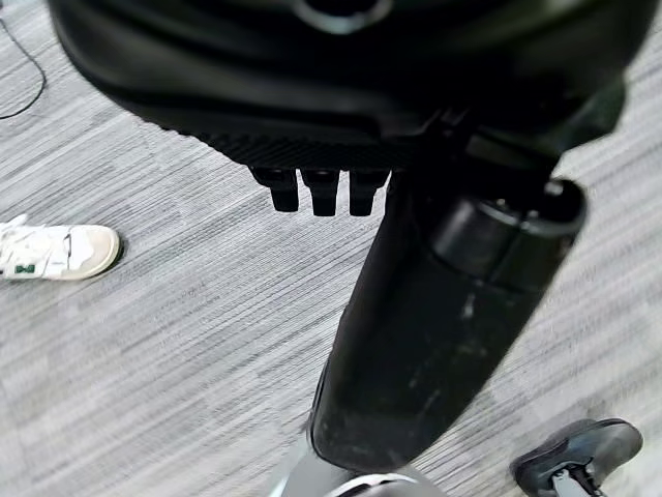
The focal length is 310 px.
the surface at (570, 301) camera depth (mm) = 579
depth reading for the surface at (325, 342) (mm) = 583
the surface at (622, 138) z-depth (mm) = 626
